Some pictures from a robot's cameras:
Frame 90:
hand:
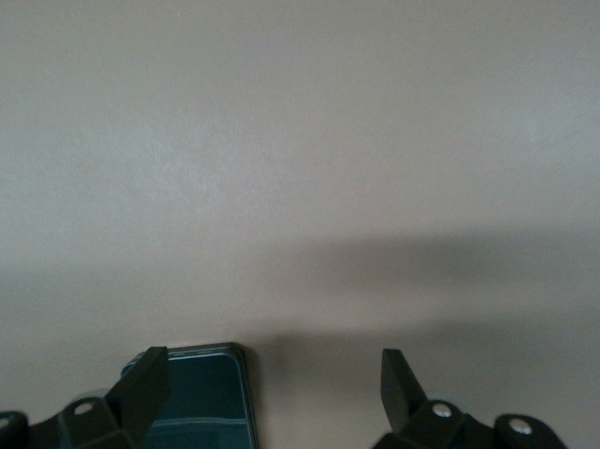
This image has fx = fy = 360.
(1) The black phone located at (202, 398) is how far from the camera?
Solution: About 21.1 cm.
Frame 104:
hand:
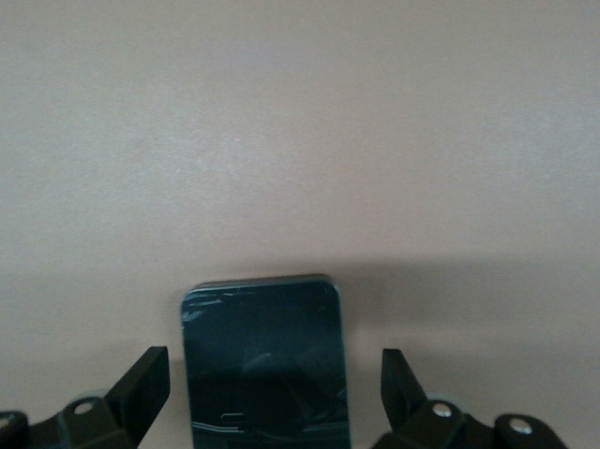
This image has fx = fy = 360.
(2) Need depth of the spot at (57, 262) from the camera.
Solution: About 17.6 cm.
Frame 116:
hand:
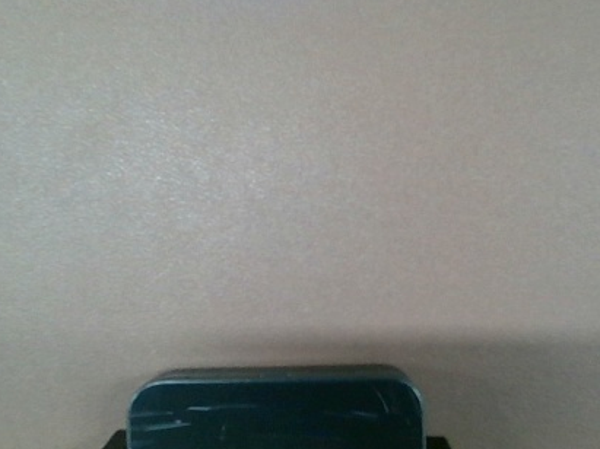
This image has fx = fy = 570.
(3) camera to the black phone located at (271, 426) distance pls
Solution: About 13.7 cm.
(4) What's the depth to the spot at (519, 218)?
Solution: About 15.4 cm.
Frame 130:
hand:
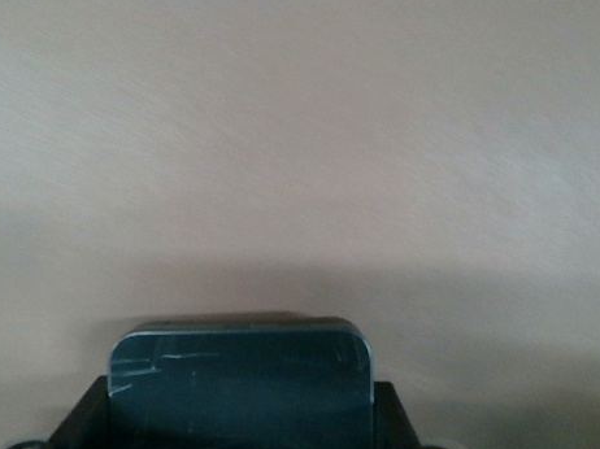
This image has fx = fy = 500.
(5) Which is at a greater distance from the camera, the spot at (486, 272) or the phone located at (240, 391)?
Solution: The spot at (486, 272).
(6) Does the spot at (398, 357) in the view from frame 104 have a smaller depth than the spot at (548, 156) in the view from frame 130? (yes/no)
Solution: Yes.
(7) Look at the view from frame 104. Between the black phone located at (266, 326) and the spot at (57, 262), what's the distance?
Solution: About 10.8 cm.
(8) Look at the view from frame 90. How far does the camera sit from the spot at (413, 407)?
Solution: About 11.2 cm.
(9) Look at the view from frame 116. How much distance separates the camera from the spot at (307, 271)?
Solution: About 15.5 cm.
